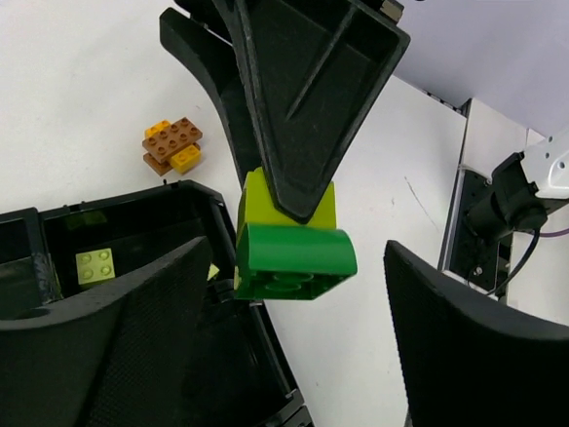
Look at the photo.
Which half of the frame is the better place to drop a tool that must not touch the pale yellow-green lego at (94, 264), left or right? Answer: right
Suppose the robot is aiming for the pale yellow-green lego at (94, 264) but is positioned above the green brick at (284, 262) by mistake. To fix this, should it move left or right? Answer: left
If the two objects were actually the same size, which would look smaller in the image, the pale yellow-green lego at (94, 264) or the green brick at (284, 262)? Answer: the pale yellow-green lego
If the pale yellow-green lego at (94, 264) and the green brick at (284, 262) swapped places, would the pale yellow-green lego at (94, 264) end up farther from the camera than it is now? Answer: no
